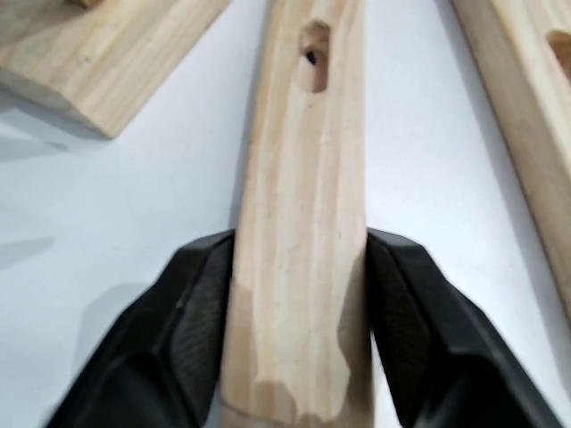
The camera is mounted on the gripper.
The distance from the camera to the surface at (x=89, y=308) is 4 in.
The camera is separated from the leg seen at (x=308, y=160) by 3 in.
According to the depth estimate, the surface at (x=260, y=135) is 4 in from the camera.
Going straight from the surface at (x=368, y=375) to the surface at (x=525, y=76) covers 5 in.
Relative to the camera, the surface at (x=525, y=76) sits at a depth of 4 in.
